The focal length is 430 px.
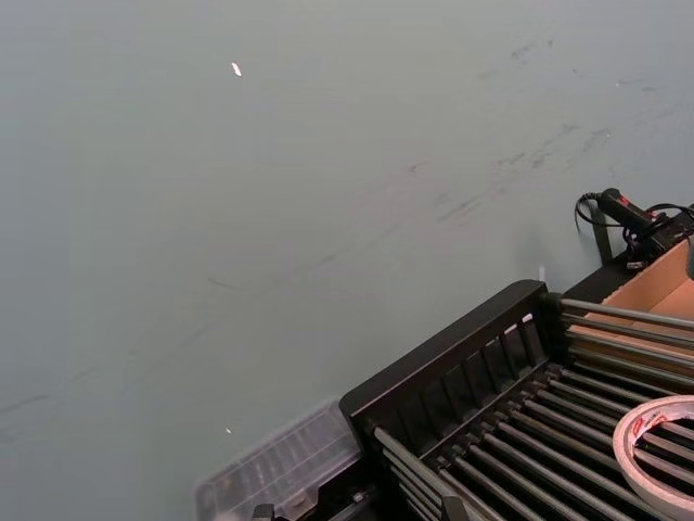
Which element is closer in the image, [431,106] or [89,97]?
[89,97]

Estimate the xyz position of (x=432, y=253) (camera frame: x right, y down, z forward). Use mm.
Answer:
(92, -8, 485)

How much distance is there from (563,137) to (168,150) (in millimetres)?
458

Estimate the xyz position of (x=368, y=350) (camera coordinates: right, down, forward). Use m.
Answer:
(0.019, 0.100, 0.482)

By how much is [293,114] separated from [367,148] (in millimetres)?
80

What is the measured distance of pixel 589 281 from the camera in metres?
0.585

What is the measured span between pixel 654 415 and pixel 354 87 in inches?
14.15

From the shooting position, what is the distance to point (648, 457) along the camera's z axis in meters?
0.290

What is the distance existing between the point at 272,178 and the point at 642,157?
1.757 feet

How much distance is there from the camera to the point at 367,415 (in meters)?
0.383

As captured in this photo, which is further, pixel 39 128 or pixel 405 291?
pixel 405 291

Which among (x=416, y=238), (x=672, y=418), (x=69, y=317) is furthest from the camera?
(x=416, y=238)

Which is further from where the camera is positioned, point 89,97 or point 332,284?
point 332,284

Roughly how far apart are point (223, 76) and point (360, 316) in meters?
0.267

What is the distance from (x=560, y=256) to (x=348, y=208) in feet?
1.050

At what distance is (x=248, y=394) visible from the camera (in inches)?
17.51

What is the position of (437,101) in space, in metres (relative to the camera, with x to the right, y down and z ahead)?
(0.089, -0.164, 0.443)

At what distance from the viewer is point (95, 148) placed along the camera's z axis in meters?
0.345

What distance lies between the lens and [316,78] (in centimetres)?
38.3

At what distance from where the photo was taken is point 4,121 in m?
0.323

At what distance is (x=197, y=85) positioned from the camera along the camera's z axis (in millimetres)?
353

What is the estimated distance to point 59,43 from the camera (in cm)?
31.6

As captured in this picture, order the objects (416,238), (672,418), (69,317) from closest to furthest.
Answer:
(672,418), (69,317), (416,238)
